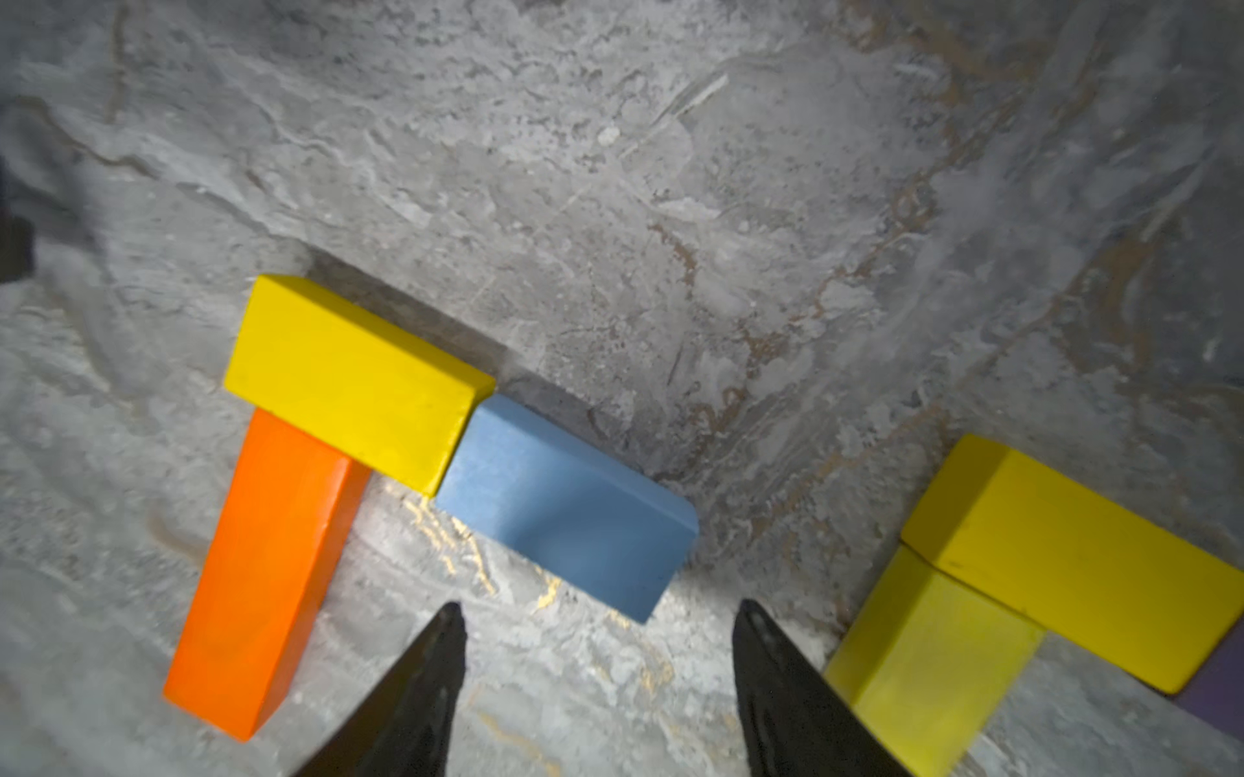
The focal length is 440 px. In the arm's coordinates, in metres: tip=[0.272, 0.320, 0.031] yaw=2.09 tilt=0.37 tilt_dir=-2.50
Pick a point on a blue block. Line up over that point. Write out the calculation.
Blue block: pixel (565, 504)
Where the gripper would land: (607, 595)
Error right in the picture ≈ -0.010 m
Error up in the picture ≈ 0.022 m
Picture right, in the arm's axes = (cos(yaw), sin(yaw)) = (cos(2.09), sin(2.09)) = (-0.496, 0.868)
Picture up, in the arm's axes = (-sin(yaw), cos(yaw)) = (-0.868, -0.496)
Move = error right × picture right + error up × picture up = -0.010 × (-0.496, 0.868) + 0.022 × (-0.868, -0.496) = (-0.014, -0.020) m
Target = tip + move = (0.272, 0.320) + (-0.014, -0.020) = (0.258, 0.300) m
Length of the move = √((-0.014)² + (-0.020)²) = 0.024 m
Lined up before the move (within 0.02 m)? 0.024 ≥ 0.02, so no
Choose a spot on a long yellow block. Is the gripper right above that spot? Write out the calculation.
Long yellow block: pixel (928, 660)
Where the gripper would land: (607, 595)
Error right in the picture ≈ 0.076 m
Error up in the picture ≈ -0.011 m
Picture right, in the arm's axes = (cos(yaw), sin(yaw)) = (cos(2.09), sin(2.09)) = (-0.496, 0.868)
Picture up, in the arm's axes = (-sin(yaw), cos(yaw)) = (-0.868, -0.496)
Move = error right × picture right + error up × picture up = 0.076 × (-0.496, 0.868) + (-0.011) × (-0.868, -0.496) = (-0.028, 0.071) m
Target = tip + move = (0.272, 0.320) + (-0.028, 0.071) = (0.244, 0.391) m
Length of the move = √((-0.028)² + 0.071²) = 0.076 m
Lined up (within 0.02 m)? 0.076 ≥ 0.02, so no
